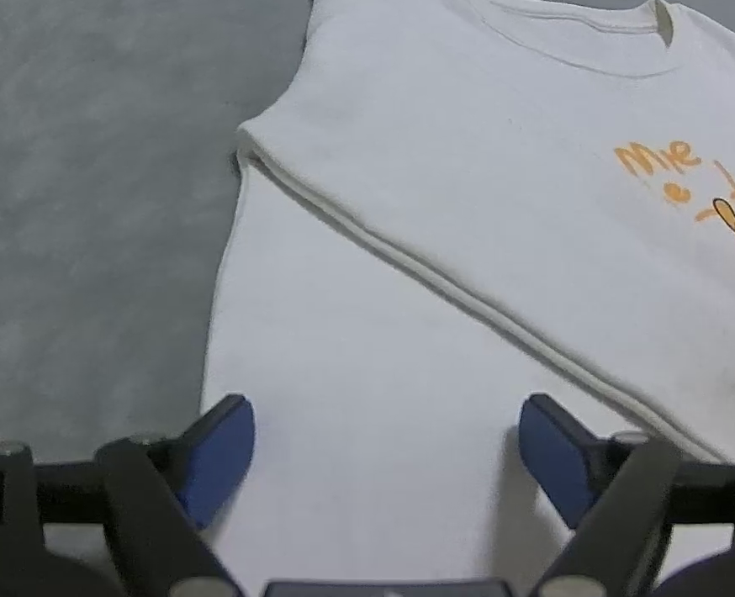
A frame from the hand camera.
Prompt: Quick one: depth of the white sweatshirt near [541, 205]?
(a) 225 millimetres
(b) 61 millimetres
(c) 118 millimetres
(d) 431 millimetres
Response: (a)

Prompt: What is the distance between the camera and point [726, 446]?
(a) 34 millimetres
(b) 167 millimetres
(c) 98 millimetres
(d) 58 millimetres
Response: (b)

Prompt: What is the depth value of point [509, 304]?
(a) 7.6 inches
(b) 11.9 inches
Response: (a)

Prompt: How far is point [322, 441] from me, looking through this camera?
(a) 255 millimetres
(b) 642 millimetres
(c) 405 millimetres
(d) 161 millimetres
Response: (d)

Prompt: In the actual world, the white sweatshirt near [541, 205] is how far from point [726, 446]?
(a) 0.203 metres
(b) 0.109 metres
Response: (b)

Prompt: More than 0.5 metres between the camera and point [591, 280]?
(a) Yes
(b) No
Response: (b)

